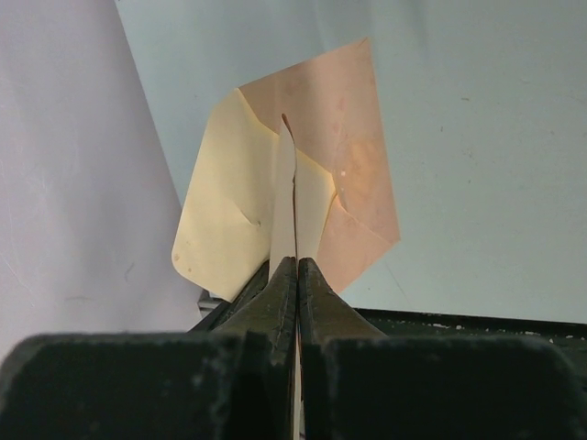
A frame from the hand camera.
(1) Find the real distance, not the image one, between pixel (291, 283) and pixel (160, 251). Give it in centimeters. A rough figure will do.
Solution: 72
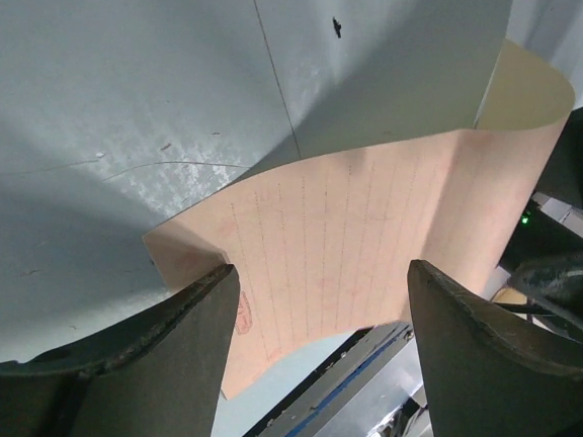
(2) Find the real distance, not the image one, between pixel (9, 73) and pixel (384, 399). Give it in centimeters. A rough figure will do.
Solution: 56
